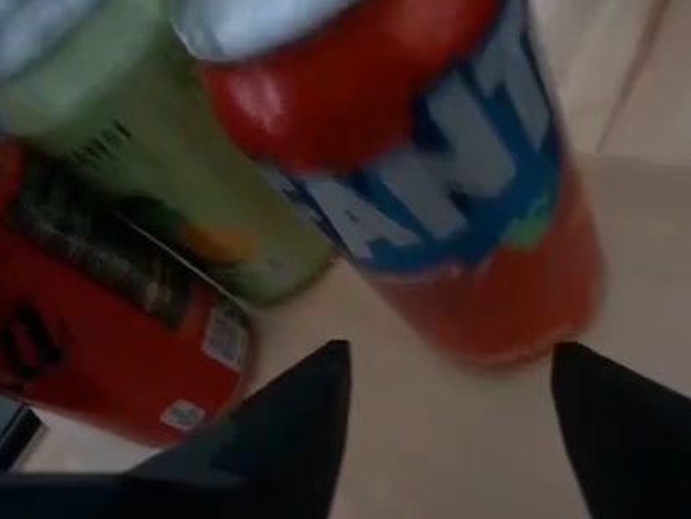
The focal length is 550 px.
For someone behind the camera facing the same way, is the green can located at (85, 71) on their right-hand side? No.
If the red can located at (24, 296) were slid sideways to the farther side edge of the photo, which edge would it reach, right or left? Right.
